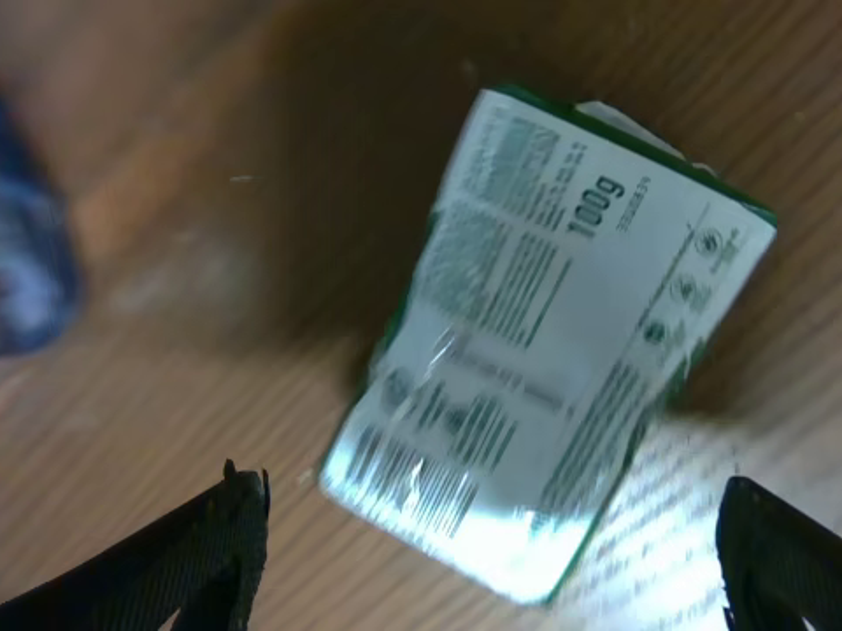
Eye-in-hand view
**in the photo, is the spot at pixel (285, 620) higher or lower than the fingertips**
The spot at pixel (285, 620) is lower in the photo.

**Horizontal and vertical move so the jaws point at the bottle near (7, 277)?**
The offset is 4.4 in to the left and 1.0 in up.

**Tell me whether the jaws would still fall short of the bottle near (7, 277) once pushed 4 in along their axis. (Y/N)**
N

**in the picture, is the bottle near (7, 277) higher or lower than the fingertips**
In the picture, the bottle near (7, 277) appears higher than the fingertips.

